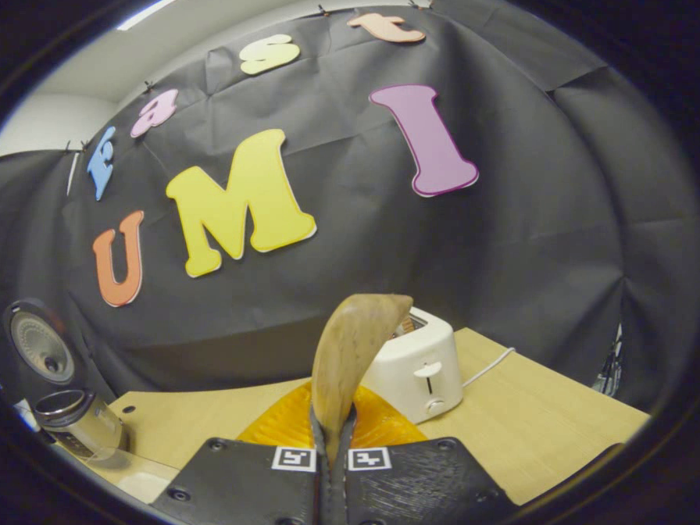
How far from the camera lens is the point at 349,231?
0.518 meters

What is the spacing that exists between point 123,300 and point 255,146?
2.183 feet

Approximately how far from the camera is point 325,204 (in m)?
0.521

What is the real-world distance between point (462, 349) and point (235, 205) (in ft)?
2.080

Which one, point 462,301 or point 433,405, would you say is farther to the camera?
point 462,301

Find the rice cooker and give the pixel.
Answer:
(78,424)

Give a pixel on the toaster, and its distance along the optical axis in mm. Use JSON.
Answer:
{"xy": [418, 366], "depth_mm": 287}

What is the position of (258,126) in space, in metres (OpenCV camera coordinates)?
(-0.218, -0.397, 0.533)

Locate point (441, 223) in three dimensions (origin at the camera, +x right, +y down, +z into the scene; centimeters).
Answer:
(19.5, -9.6, 51.6)

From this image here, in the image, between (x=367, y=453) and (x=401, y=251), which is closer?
(x=367, y=453)

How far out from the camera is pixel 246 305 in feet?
1.780

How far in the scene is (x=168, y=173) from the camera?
562mm

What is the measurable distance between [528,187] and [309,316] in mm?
618

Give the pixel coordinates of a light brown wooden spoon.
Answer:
(351, 358)

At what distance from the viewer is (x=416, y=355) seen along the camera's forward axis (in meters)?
0.288

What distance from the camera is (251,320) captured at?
542 millimetres

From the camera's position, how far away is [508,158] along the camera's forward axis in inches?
18.80

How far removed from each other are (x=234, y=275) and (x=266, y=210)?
0.596 ft

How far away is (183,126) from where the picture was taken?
1.826 feet
